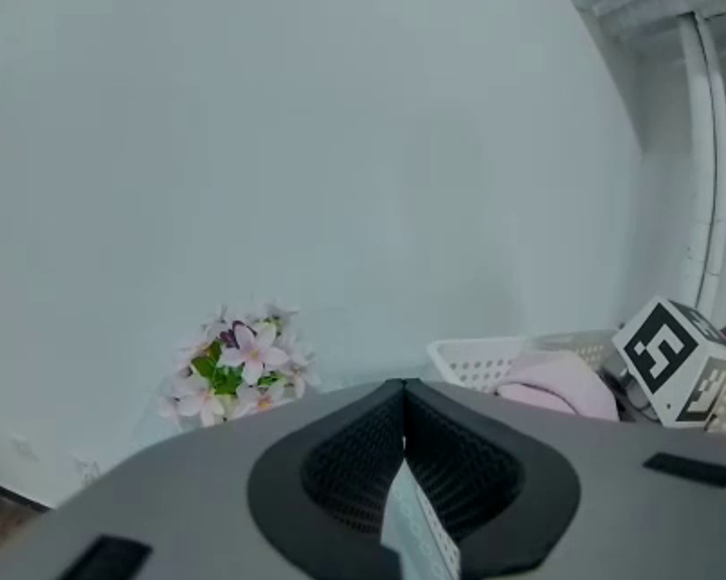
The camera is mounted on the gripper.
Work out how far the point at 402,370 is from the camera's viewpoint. 61.9 cm
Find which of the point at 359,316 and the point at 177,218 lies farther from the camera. the point at 359,316
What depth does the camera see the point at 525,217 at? 58.1 cm
